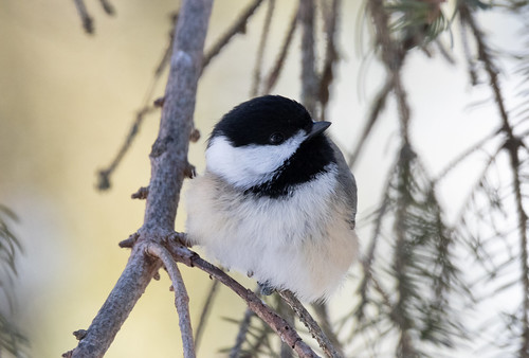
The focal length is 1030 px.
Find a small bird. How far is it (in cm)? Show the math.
Position in the image: (275, 199)
Opposite edges: (241, 104), (313, 299)
Span in pixels = √((313 − 241)² + (299 − 104)²) = 208 px
Real span ≈ 7.5 cm
Depth = focal length × real span ÷ span in pixels = 1030 × 7.5 ÷ 208 = 37.1 cm
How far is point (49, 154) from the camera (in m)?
0.518
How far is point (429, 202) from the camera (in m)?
0.365
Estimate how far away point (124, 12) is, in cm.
53.8
